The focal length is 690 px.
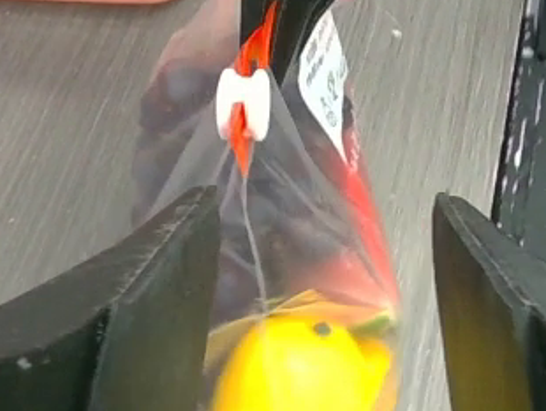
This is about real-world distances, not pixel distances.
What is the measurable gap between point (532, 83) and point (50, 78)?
0.362 meters

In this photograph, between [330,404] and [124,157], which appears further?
[124,157]

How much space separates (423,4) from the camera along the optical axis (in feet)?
1.776

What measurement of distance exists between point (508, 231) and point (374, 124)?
0.122 meters

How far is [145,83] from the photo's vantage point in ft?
1.647

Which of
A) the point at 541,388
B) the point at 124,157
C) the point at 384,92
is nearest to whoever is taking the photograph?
the point at 541,388

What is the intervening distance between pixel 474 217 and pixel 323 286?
0.498ft

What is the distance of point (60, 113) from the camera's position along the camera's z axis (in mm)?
488

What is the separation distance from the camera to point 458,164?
0.491m

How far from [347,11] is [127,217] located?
0.765 ft

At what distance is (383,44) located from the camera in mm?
525

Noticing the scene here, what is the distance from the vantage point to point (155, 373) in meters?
0.098

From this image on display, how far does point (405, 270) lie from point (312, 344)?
0.693 feet

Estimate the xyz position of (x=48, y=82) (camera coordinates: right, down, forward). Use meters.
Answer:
(-0.159, -0.088, 0.497)

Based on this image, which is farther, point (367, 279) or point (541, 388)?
point (367, 279)

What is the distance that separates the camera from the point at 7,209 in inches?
18.21

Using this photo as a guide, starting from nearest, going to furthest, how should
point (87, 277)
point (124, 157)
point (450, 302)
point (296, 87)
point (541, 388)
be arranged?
1. point (541, 388)
2. point (87, 277)
3. point (450, 302)
4. point (296, 87)
5. point (124, 157)

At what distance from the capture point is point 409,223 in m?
0.474

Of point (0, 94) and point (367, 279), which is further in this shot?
point (0, 94)

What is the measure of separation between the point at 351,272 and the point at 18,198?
274mm

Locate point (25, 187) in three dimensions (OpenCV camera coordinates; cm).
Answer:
(-16.2, -1.3, 46.8)

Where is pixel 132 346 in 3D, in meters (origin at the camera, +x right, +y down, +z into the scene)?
(-0.017, 0.017, 0.088)

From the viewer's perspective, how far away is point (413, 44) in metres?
0.526
